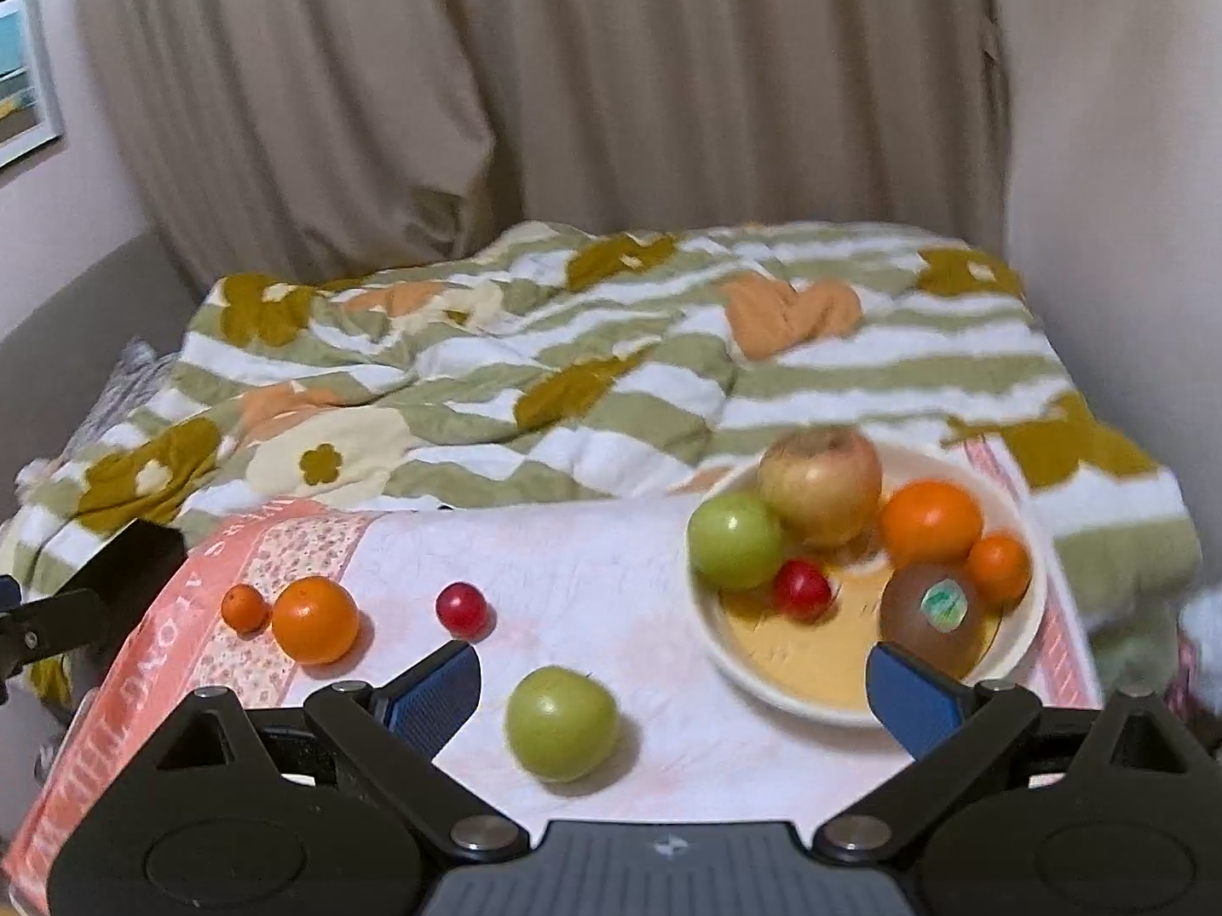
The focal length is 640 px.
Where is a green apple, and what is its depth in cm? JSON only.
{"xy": [733, 529], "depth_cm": 32.0}
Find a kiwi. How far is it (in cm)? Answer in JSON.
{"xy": [931, 613], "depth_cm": 27.8}
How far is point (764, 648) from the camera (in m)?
0.325
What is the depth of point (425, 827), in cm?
5.8
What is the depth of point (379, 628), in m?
0.378
